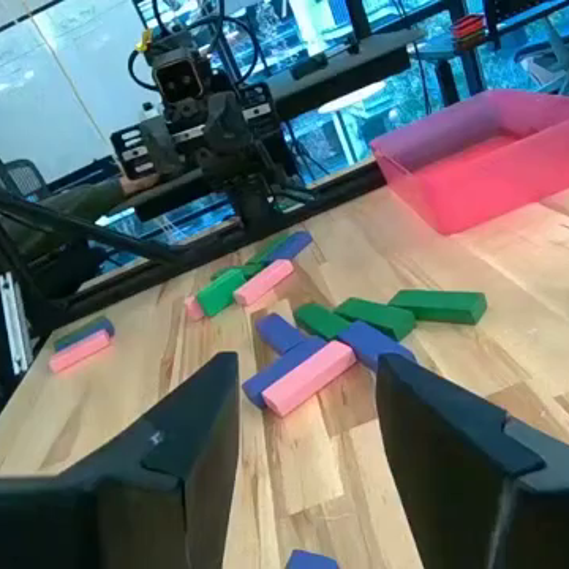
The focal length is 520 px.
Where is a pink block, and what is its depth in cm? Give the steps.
Pixel: (332, 361)
Edges: (268, 407), (348, 348)
Apparent size = √((348 − 268)² + (407 − 348)²) = 99 px
Real size ≈ 7.5 cm
Depth = focal length × real size ÷ apparent size = 520 × 7.5 ÷ 99 = 39.4 cm
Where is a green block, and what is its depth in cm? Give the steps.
Pixel: (452, 307)
Edges: (389, 303), (485, 309)
Apparent size = √((485 − 389)² + (309 − 303)²) = 96 px
Real size ≈ 7.7 cm
Depth = focal length × real size ÷ apparent size = 520 × 7.7 ÷ 96 = 41.7 cm
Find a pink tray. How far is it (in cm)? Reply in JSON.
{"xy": [522, 163], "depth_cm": 49.0}
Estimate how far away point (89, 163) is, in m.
3.121
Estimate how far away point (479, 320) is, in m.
0.385
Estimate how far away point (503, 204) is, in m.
0.510
